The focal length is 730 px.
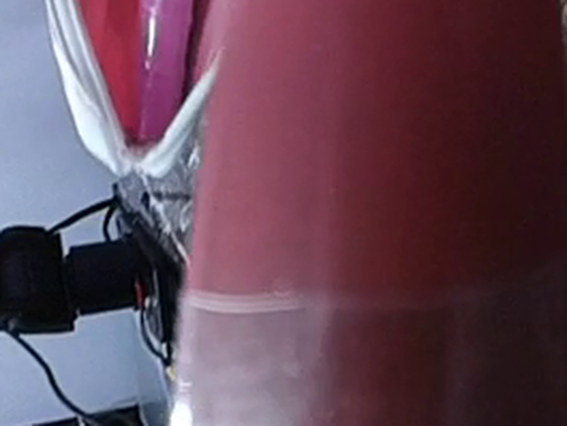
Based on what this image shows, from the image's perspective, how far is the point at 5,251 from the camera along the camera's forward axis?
581 mm

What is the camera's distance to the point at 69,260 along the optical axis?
2.000 ft

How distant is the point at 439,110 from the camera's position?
0.198 ft

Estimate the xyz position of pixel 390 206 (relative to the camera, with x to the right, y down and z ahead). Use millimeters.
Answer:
(9, -1, 59)

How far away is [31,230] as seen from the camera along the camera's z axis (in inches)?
23.66

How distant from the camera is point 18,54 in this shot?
2.503 feet

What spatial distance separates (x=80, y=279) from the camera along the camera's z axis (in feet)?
1.98

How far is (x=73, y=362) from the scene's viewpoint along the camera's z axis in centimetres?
85.3

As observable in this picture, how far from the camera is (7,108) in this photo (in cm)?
77.2

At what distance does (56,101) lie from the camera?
0.79m

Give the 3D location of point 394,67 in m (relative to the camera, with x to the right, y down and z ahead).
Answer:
(0.009, -0.012, 0.061)

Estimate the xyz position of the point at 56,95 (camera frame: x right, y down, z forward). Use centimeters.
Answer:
(-25.2, -13.3, 78.7)
